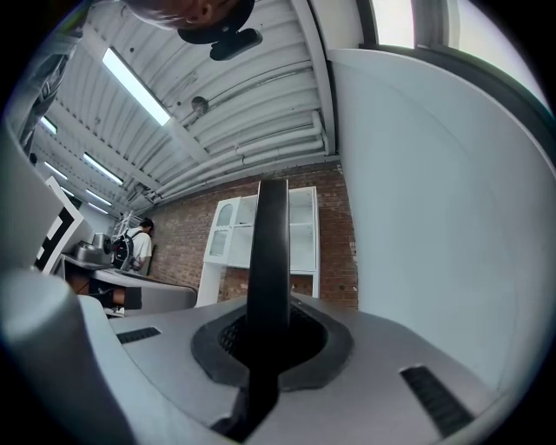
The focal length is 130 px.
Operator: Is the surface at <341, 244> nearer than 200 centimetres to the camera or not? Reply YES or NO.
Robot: YES
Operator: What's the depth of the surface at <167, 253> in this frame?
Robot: around 189.4 centimetres
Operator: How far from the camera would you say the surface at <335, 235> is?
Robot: around 112.4 centimetres
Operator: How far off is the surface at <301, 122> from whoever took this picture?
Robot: around 135.5 centimetres
